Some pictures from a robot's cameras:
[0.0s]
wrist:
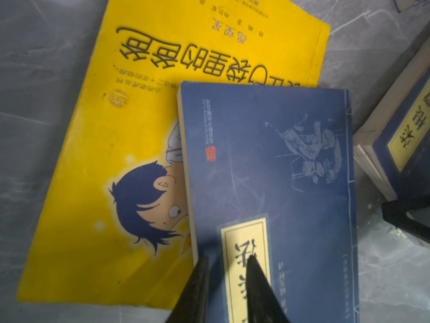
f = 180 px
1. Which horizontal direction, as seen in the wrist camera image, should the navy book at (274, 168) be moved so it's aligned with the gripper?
left
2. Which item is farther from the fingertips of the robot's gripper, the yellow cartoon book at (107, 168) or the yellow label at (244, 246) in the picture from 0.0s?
yellow cartoon book
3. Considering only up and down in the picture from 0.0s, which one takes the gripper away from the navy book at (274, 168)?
down
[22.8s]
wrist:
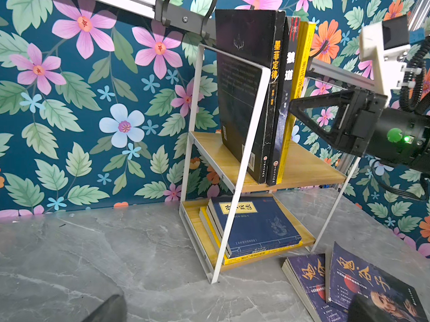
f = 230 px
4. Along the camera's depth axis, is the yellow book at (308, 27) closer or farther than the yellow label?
closer
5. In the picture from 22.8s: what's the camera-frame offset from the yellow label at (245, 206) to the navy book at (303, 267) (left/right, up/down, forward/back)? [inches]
4.9 right / 4.8 down / 1.3 back
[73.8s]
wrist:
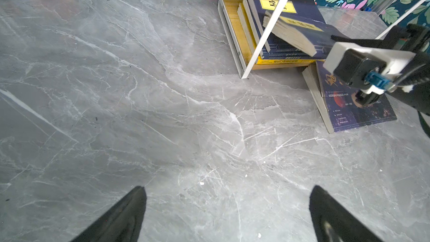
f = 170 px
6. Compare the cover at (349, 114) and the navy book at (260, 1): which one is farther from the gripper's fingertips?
cover
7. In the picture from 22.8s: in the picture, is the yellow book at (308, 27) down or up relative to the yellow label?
up
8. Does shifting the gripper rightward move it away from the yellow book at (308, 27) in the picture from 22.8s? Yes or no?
no
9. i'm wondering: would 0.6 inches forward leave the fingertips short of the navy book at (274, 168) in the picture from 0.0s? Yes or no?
yes
